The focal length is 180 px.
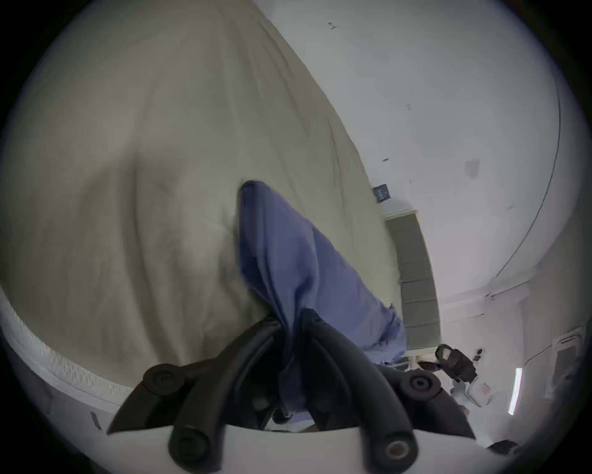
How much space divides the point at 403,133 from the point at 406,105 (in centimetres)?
20.1

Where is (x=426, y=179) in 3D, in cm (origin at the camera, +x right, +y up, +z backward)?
(106.5, 47.9, -112.0)

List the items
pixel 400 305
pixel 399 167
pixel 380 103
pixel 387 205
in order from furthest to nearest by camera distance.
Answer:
pixel 387 205 > pixel 399 167 > pixel 400 305 > pixel 380 103

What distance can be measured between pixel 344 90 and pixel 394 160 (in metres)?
0.612

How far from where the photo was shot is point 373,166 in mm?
1152

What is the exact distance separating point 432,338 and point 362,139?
1389 millimetres

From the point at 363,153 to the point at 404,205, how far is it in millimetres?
678

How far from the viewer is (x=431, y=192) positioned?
120.3cm

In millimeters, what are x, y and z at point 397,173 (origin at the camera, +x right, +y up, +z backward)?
(787, 498, -1154)

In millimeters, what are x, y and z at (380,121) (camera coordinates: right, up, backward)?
(528, 736, -866)

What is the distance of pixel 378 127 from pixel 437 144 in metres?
0.489

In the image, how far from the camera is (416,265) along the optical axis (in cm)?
109.3

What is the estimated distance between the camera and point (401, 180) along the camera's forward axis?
1201 millimetres

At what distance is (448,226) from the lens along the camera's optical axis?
58.13 inches

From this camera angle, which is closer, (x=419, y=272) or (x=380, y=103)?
(x=380, y=103)

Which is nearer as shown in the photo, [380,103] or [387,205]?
[380,103]

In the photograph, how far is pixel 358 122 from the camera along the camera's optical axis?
90.9 centimetres

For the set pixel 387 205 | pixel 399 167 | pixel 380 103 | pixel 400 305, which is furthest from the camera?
pixel 387 205

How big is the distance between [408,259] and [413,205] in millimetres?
573

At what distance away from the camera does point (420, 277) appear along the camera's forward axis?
103.0 centimetres

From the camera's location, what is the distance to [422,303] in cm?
92.6

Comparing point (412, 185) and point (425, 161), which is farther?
point (412, 185)

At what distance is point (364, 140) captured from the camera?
1.003 metres
